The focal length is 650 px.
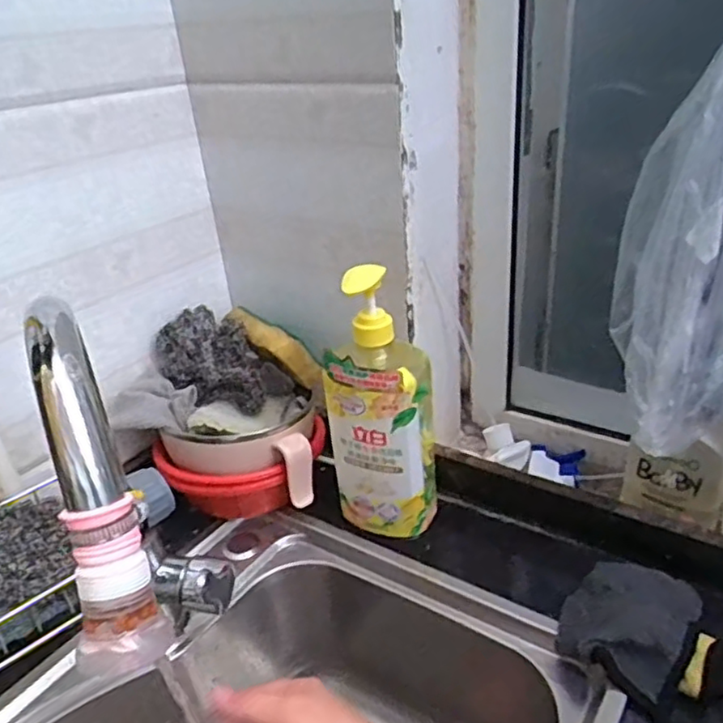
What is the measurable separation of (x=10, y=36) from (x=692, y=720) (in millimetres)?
728

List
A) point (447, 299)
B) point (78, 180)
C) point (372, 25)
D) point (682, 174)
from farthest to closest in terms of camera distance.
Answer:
point (447, 299), point (78, 180), point (372, 25), point (682, 174)

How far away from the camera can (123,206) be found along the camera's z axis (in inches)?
25.60

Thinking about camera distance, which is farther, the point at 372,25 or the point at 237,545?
the point at 237,545

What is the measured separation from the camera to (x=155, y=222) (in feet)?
2.247

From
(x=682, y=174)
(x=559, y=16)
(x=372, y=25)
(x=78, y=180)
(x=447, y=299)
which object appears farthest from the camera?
(x=559, y=16)

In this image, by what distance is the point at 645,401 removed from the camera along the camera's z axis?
0.512 metres

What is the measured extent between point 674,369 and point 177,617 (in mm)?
468

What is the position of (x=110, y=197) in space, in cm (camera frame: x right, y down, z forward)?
(-23.6, -15.3, 63.7)

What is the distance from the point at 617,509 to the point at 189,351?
0.451 meters

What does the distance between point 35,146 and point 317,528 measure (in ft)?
1.389

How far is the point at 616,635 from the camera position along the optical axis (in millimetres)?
475

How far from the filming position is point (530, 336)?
1.457 meters

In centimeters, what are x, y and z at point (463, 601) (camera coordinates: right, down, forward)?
(9.1, 21.3, 55.9)

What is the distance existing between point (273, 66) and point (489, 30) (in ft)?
0.637

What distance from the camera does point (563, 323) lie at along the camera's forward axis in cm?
133.3

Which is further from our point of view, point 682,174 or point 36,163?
point 36,163

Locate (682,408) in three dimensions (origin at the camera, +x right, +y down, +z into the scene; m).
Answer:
(0.254, 0.037, 0.495)

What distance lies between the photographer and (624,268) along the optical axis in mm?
541

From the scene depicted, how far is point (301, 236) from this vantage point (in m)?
0.665

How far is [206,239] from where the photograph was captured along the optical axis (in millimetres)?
738

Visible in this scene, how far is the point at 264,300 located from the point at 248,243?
0.212 feet
